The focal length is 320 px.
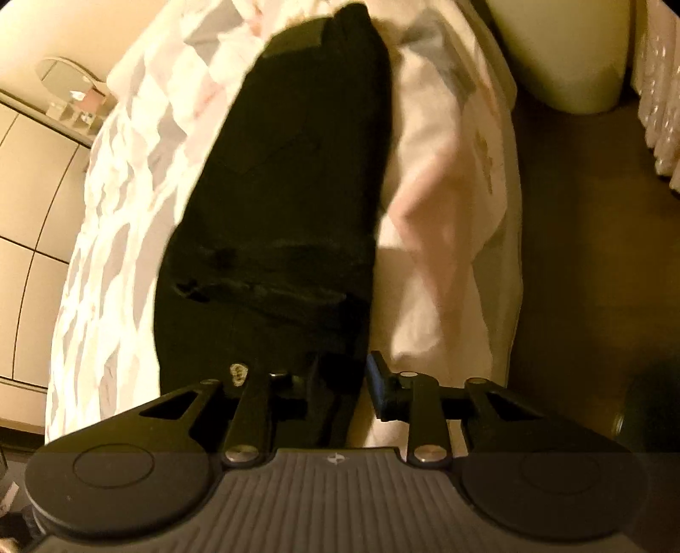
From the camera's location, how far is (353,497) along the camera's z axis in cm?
4.7

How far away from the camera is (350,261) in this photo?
0.576 ft

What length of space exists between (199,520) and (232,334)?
17.1 cm

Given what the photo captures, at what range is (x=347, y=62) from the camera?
212 millimetres

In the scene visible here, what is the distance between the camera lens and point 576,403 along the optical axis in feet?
1.683

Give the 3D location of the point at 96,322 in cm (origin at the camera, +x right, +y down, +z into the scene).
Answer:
(-46.4, 6.2, 47.2)

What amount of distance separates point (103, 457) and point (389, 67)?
28.5 cm

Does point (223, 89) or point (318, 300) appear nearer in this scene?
point (318, 300)

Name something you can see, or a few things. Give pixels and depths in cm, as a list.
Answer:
- floor (586, 255): 57.1 cm

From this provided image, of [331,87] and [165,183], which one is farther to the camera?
[165,183]

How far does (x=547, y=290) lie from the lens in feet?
2.009

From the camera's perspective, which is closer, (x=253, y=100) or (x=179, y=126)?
(x=253, y=100)

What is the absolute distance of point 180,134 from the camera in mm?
447

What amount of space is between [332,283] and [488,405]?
0.381 ft

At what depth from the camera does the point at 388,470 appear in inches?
2.12

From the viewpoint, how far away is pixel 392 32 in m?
0.220

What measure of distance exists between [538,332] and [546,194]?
0.345 m

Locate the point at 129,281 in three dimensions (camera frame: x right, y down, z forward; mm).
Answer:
(-304, -13, 387)
